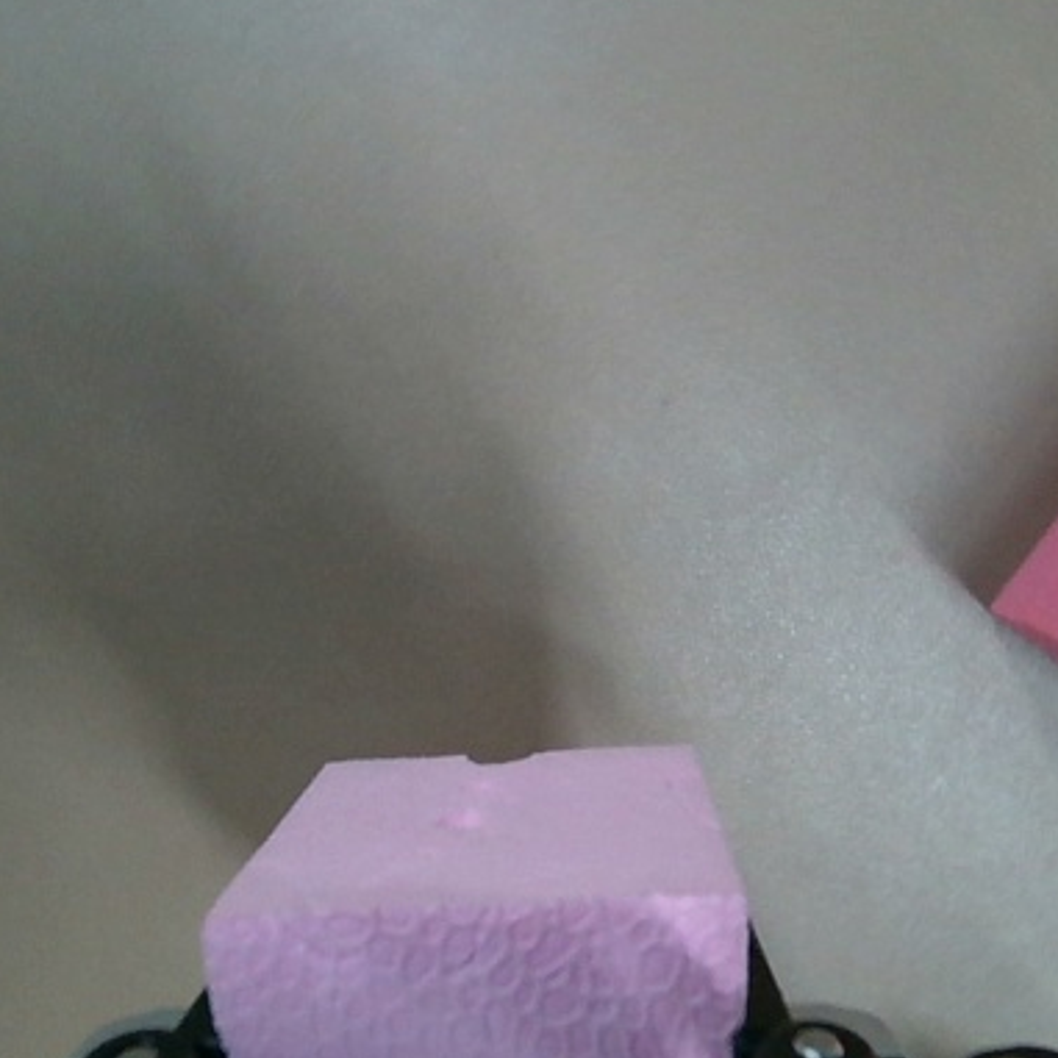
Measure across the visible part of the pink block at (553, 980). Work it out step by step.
True size ≈ 5.8 cm
Endpoints: (211, 993), (744, 973)
Size in pixels = sqrt((744 - 211)^2 + (993 - 973)^2) = 533 px
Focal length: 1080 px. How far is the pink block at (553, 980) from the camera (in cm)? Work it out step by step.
Depth = focal length * true size / size in pixels = 1080 * 5.8 / 533 = 11.8 cm
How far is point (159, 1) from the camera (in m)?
0.208
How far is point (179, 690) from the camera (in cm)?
22.3
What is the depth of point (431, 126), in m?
0.213
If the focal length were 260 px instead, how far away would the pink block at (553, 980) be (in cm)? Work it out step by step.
Depth = focal length * true size / size in pixels = 260 * 5.8 / 533 = 2.8 cm
